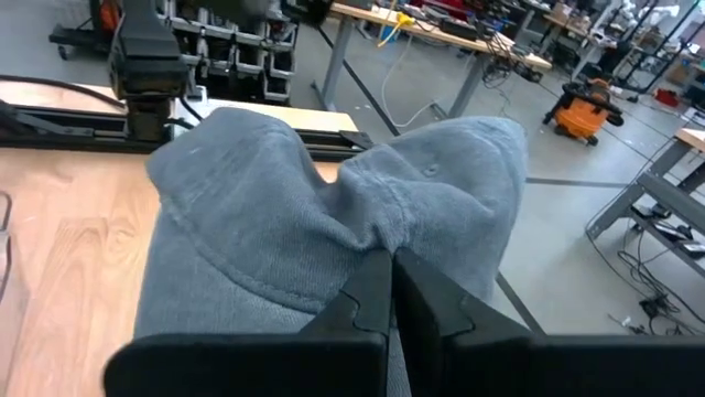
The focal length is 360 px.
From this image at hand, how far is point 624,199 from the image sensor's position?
2287 millimetres

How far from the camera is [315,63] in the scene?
3.13 meters

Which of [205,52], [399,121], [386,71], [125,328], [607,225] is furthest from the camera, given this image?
[386,71]

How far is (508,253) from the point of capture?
2039 mm

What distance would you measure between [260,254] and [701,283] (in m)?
3.35

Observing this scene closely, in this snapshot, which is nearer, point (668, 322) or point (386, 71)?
point (668, 322)

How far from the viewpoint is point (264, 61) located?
2.08 m

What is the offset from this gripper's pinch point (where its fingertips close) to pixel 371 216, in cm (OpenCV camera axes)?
(-0.5, -1.3, 0.1)

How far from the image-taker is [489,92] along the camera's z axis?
4.11 metres

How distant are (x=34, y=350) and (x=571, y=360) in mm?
409

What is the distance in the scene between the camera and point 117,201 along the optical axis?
1.429 feet

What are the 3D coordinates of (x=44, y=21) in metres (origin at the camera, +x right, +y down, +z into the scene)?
(-1.969, -1.136, 2.235)

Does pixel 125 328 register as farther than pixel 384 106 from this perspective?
No

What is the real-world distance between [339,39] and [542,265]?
190.0 centimetres

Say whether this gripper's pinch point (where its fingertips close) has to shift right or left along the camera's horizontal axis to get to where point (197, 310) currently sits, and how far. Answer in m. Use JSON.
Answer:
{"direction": "left", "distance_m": 0.062}

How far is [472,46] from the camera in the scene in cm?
232.2

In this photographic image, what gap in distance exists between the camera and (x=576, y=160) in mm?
3382

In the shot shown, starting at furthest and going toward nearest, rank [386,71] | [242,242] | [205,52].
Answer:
[386,71]
[205,52]
[242,242]

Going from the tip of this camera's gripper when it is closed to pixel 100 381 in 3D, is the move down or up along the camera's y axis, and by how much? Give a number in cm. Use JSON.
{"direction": "down", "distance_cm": 13.3}

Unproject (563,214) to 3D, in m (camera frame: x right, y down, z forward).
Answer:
(1.510, 0.102, 2.545)

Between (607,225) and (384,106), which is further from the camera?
(384,106)

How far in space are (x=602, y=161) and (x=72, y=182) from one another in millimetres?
4250

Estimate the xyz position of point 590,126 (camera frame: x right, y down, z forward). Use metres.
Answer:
(2.448, -0.765, 3.636)

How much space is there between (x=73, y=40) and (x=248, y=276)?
2.65m

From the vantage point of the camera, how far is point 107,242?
0.39 meters

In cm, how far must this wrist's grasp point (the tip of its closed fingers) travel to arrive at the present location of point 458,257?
2.6

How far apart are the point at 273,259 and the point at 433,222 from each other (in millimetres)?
53
